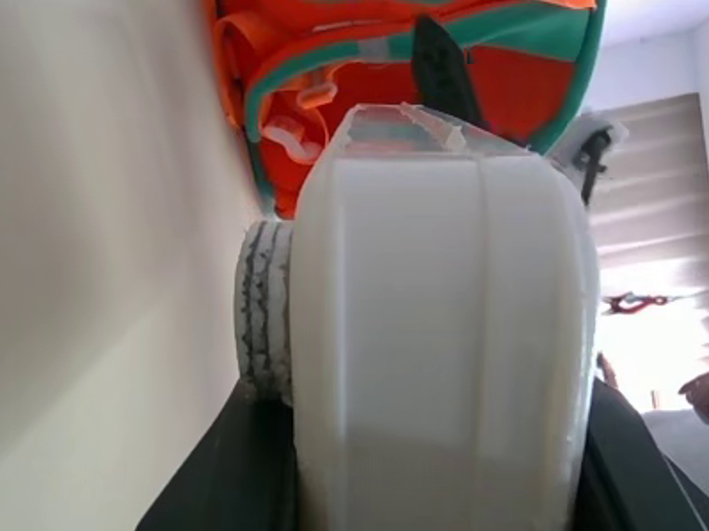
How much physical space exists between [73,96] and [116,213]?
29 millimetres

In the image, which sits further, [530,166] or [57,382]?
[57,382]

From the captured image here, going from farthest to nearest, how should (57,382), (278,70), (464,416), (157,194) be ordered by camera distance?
(278,70)
(157,194)
(57,382)
(464,416)

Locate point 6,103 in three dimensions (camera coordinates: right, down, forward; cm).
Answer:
(-6.6, -3.1, 13.5)

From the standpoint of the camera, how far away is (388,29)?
28.0cm

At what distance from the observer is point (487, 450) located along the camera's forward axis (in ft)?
0.20

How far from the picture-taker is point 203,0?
285mm

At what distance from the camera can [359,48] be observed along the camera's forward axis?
281 mm

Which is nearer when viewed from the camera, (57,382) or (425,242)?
(425,242)

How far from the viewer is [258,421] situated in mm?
67

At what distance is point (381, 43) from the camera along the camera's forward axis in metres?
0.28

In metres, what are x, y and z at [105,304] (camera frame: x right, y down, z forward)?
(-0.057, 0.009, 0.160)

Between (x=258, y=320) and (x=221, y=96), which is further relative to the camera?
(x=221, y=96)

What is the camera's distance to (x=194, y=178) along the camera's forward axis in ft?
0.81

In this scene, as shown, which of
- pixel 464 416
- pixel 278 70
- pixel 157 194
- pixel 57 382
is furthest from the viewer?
pixel 278 70

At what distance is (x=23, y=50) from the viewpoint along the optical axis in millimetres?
144

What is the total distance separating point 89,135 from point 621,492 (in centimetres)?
14.6

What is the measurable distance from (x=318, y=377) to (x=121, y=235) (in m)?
0.13

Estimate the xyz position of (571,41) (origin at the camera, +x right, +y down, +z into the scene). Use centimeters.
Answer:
(9.4, -9.7, 31.3)

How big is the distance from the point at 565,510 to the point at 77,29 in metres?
0.16

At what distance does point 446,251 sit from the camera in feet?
0.20

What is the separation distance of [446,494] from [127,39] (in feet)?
0.58
